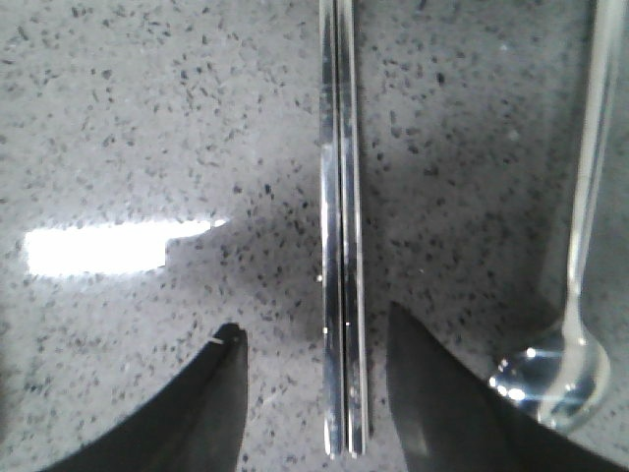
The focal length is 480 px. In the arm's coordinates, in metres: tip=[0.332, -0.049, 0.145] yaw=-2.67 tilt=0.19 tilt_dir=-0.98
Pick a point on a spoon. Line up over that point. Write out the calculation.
Spoon: at (555, 379)
Spot straight below the gripper: (324, 309)
Offset right in the image ≈ 0.072 m
Offset up in the image ≈ -0.024 m
Image right, in the arm's axes = (cos(yaw), sin(yaw)) = (cos(-2.67), sin(-2.67)) = (-0.891, -0.454)
Image up, in the arm's axes = (-sin(yaw), cos(yaw)) = (0.454, -0.891)
Move = offset right × image right + offset up × image up = 0.072 × (-0.891, -0.454) + (-0.024) × (0.454, -0.891) = (-0.075, -0.011) m
Target = tip + move = (0.332, -0.049) + (-0.075, -0.011) = (0.257, -0.060) m
Distance to move = √((-0.075)² + (-0.011)²) = 0.076 m
Lined up before the move (within 0.02 m)? 0.076 ≥ 0.02, so no
